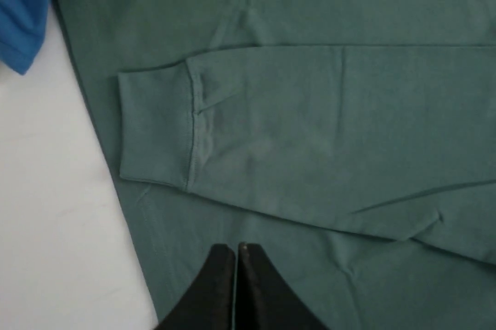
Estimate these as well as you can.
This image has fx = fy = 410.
Operator: If arms enter from the left and right edges of the photo and the nearer arm always does the grasp, should the right arm take the cloth near (333,109)?
Robot: yes
Operator: Which way should I slide the crop box to centre the ribbed cuff, left or right?
Robot: left
Operator: Does the right half of the photo contain less or more of the ribbed cuff than the left half?
Robot: less
